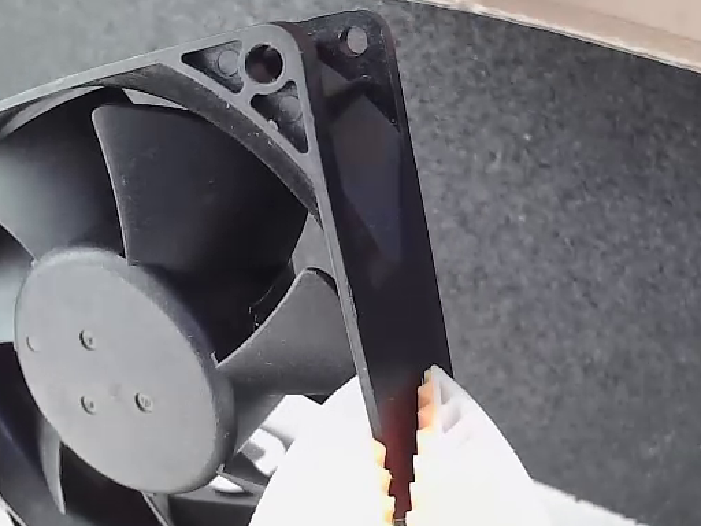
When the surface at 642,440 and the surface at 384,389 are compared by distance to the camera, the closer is the surface at 384,389.
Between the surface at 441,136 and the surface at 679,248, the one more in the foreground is the surface at 679,248.
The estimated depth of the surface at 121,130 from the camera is 13.4 centimetres.
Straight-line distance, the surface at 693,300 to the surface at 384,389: 14.8 centimetres.
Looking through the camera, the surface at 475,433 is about 12.5 centimetres away.
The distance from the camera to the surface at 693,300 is 22.8 centimetres.
